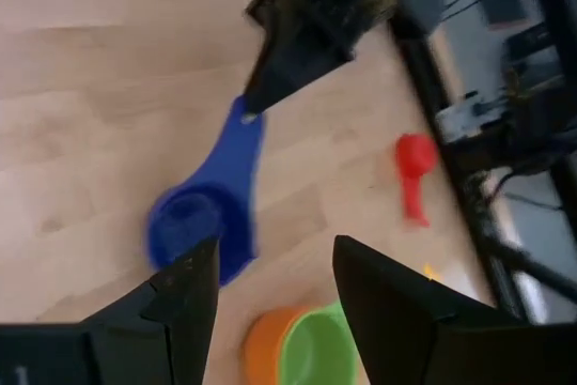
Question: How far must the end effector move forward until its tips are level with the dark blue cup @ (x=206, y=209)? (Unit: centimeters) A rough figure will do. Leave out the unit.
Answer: 15

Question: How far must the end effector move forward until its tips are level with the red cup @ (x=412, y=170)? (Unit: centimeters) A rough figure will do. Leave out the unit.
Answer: 35

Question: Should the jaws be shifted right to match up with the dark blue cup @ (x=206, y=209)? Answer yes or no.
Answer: No.

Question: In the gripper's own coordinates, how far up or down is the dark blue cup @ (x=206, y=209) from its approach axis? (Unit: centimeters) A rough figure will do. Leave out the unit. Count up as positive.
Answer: -5

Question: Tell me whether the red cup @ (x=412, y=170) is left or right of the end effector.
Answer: right

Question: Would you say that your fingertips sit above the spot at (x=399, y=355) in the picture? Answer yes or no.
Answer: Yes.

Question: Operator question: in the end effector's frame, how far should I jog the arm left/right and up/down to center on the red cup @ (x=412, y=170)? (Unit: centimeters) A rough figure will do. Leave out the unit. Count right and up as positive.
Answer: 21, -7

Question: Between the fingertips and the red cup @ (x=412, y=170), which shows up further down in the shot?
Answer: The fingertips.

